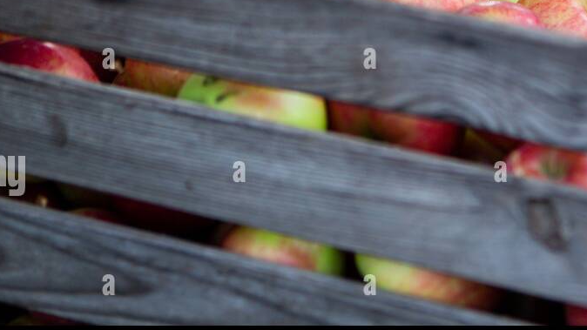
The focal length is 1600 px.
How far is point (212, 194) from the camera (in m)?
0.802
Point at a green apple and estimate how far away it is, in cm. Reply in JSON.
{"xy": [257, 102], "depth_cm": 83.3}
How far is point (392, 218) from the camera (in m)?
0.779
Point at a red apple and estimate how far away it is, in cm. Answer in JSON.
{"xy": [426, 283], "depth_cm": 81.0}
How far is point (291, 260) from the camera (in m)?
0.819
